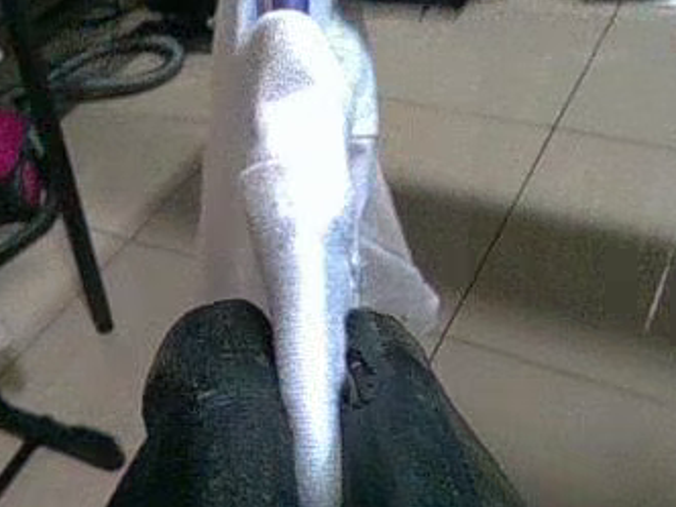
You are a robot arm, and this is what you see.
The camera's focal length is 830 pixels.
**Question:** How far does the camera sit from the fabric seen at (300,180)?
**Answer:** Around 0.084 metres.

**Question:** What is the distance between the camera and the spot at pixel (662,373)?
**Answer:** Around 1.075 metres.

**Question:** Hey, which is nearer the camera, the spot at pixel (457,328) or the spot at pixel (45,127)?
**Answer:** The spot at pixel (45,127).

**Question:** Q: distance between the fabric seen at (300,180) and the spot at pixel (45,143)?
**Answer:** Around 0.912 metres.

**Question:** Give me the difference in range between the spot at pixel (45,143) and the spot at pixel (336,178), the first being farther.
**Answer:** Around 0.839 metres.

